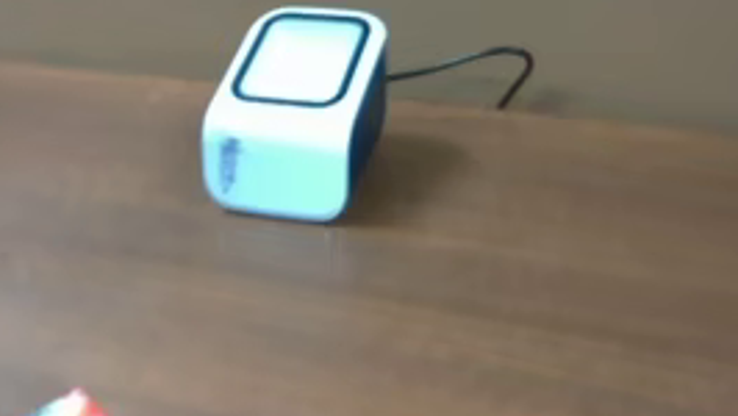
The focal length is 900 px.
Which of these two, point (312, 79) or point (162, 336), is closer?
point (162, 336)

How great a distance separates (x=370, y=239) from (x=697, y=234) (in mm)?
181

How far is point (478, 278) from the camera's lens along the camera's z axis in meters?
0.474

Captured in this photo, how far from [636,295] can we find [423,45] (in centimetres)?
26.9

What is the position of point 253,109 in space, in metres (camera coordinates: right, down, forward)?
(-0.066, -0.057, 0.515)

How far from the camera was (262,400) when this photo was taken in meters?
0.403

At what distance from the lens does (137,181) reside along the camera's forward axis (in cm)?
57.8

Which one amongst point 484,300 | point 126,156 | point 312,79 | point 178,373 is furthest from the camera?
point 126,156

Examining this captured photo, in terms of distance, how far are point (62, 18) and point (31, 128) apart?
0.133 m

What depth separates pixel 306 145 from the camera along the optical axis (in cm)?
50.1

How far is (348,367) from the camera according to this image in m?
0.420

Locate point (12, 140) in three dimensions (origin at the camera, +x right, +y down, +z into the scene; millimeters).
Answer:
(-252, -49, 638)

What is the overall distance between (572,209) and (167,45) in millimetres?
364

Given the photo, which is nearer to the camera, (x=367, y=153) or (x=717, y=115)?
(x=367, y=153)

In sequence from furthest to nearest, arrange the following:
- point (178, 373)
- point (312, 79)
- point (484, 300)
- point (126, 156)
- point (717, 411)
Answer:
point (126, 156), point (312, 79), point (484, 300), point (178, 373), point (717, 411)

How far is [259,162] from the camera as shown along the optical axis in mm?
515

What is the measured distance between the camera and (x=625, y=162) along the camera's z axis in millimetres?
570

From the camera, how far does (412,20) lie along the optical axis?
64.0 centimetres

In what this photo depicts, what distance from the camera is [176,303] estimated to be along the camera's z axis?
467 mm

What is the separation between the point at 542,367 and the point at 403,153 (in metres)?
0.214

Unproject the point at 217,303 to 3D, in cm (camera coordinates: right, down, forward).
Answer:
(-7.7, 4.8, 46.5)

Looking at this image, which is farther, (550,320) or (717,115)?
(717,115)

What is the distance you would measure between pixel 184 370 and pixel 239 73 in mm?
192
